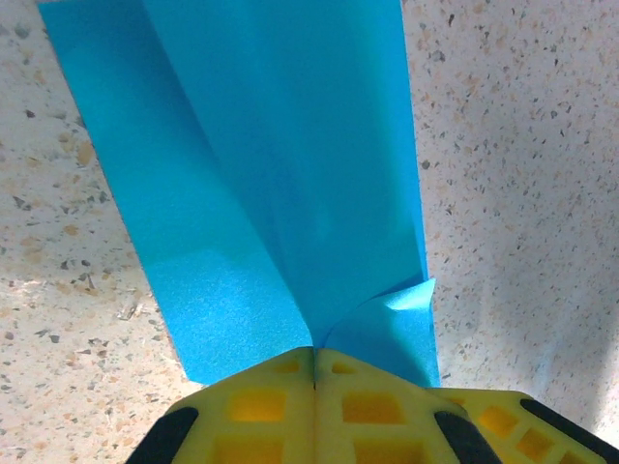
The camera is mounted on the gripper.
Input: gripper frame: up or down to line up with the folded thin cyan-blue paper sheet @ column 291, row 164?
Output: up
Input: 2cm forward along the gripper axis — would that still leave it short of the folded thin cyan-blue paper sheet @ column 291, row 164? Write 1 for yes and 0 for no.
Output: 1
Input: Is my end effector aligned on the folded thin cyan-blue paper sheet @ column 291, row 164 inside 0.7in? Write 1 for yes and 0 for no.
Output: 0
